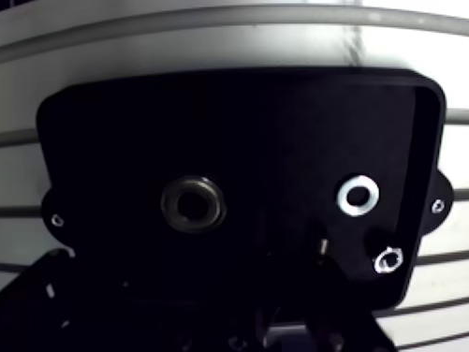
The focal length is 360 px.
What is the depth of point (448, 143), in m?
0.181
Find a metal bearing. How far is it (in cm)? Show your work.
Location: (196, 184)
Edge pixels: (161, 204), (225, 204)
Span in pixels = 225 − 161 = 64 px
Real span ≈ 3.3 cm
Depth = focal length × real span / span in pixels = 360 × 3.3 / 64 = 18.6 cm
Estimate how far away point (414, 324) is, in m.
0.252
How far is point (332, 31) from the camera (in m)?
0.153
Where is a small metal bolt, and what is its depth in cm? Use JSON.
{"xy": [438, 205], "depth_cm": 18.8}
